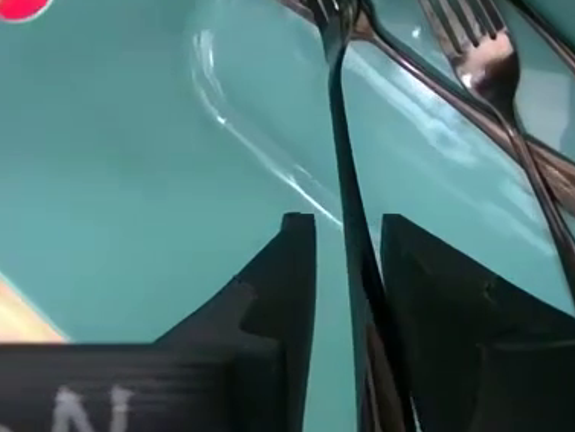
In the tool frame, the dark grey fork at pixel (468,26) is offset from the fingertips by 4.8cm right, 3.5cm up and 9.4cm forward.
